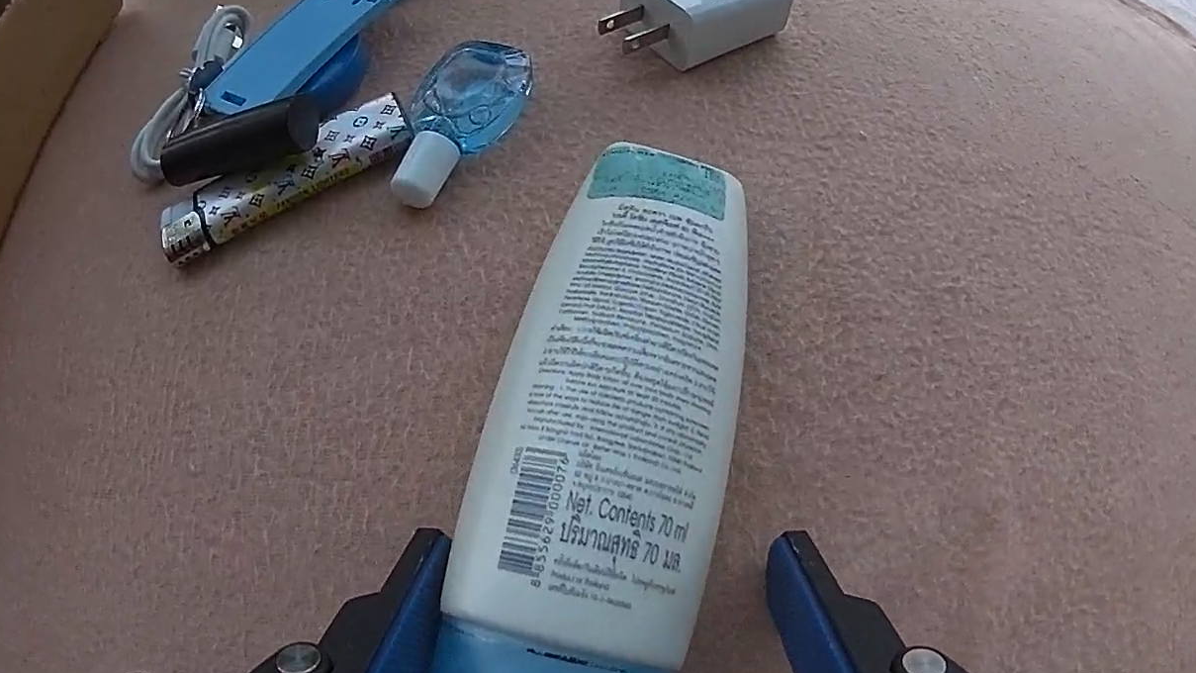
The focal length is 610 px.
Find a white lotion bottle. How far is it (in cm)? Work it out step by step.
Position in the image: (598, 479)
Opposite edges: (476, 451), (720, 512)
Span in the image = √((720 − 476)² + (512 − 451)²) = 252 px
Physical span ≈ 4.5 cm
Distance = focal length × physical span / span in the image = 610 × 4.5 / 252 = 10.9 cm
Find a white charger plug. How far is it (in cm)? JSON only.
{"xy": [707, 5], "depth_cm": 15.5}
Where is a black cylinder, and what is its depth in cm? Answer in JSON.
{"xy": [251, 140], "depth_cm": 13.5}
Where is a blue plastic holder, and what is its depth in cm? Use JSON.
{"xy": [290, 58], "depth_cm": 15.2}
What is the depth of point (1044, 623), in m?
0.116
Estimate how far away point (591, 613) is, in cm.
9.3
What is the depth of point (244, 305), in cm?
14.2
